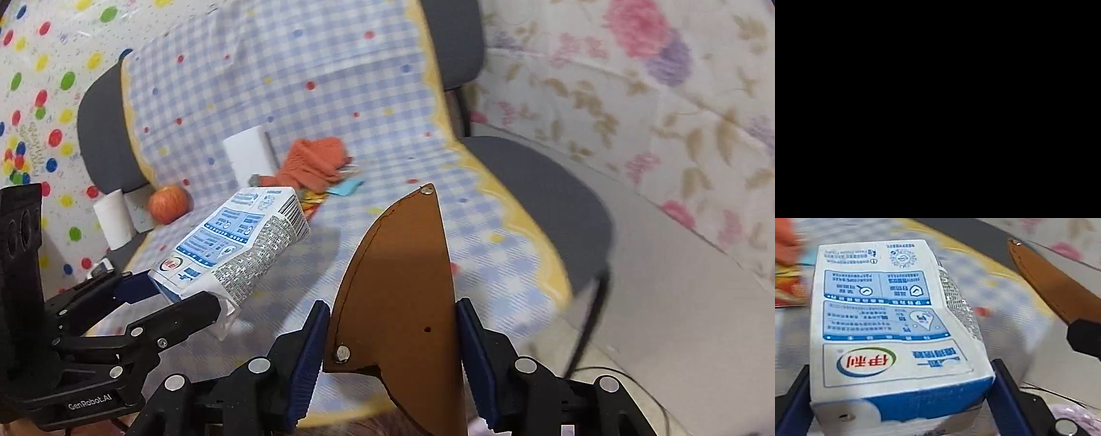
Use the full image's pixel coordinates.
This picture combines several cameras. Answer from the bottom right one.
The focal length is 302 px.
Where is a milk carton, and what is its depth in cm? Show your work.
Position in the image: (898, 336)
Edge pixels: (809, 349), (982, 338)
Span in the image = √((982 - 809)² + (349 - 338)²) = 173 px
Physical span ≈ 6.8 cm
Distance from the camera = focal length × physical span / span in the image = 302 × 6.8 / 173 = 11.9 cm
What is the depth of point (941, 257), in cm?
37.6
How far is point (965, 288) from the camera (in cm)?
32.4
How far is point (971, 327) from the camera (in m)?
0.13
